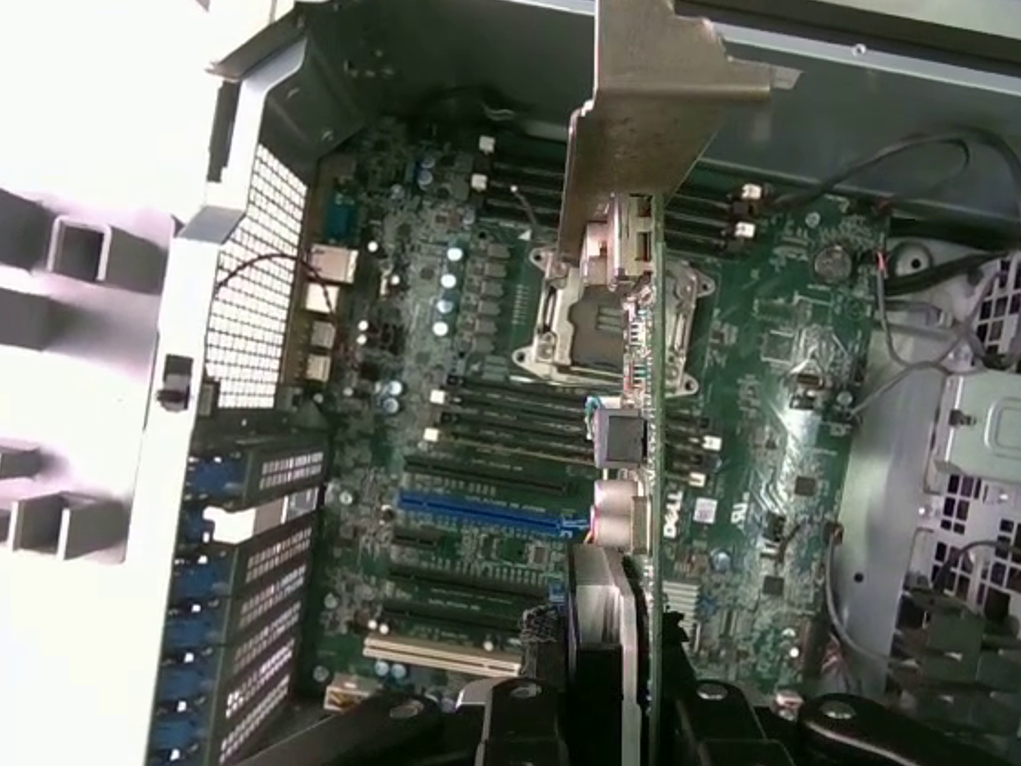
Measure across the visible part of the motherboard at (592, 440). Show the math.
Physical span ≈ 29.5 cm
Edge pixels: (311, 405), (844, 472)
Span in the image = √((844 - 311)² + (472 - 405)²) = 537 px
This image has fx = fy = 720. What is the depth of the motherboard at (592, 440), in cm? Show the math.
Distance from the camera = focal length · physical span / span in the image = 720 · 29.5 / 537 = 39.6 cm
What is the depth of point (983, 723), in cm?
33.0
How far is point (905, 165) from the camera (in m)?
0.344
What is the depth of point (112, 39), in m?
0.404
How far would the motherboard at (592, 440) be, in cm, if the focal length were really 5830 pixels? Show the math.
Distance from the camera = focal length · physical span / span in the image = 5830 · 29.5 / 537 = 320.3 cm
